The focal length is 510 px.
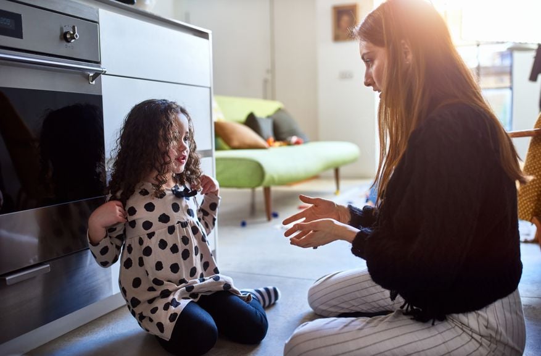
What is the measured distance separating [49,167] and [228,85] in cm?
492

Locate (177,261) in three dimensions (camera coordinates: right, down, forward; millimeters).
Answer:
(-249, 224, 1375)

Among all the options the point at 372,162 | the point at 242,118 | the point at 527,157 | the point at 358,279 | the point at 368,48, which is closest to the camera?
the point at 368,48

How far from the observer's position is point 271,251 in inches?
99.1

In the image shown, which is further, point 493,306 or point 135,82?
point 135,82

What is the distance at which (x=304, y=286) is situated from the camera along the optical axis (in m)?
1.93

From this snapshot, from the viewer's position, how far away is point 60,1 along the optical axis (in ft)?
4.44

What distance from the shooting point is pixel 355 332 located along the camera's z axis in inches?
41.7

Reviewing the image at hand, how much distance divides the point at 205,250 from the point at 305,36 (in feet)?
15.7

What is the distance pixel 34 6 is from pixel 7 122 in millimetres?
300

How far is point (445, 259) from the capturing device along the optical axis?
920mm

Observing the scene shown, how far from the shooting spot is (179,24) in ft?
6.18

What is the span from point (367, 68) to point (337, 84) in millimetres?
4640

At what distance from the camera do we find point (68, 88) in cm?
140

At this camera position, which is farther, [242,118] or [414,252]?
[242,118]

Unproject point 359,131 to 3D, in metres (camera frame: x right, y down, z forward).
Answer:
(0.99, -0.51, 5.73)

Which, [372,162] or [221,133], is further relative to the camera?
[372,162]

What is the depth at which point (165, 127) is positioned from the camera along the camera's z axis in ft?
4.54

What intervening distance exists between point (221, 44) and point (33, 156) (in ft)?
16.6

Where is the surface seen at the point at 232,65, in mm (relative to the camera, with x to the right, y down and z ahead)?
(-447, -1331, 6102)

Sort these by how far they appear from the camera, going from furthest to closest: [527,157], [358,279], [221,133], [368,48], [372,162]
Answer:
[372,162] → [221,133] → [527,157] → [358,279] → [368,48]

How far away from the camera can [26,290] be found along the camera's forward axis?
1312 mm

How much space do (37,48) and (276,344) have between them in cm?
99
